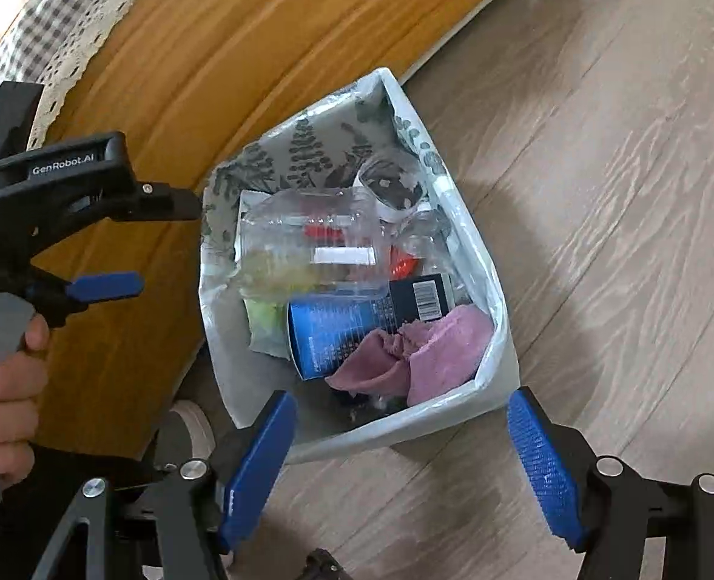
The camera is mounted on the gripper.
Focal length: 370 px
Can you tell how far the spot at pixel (198, 234) is from the camera? Reply in plain English.
Depth: 418 mm.
Give me the depth of the spot at pixel (455, 576). Reply in plain English.
322 mm or so.
In three-dimensional space, how far apart are the spot at pixel (238, 486) and the spot at pixel (497, 266)? Reply in plain English.
Straight line: 378 mm.
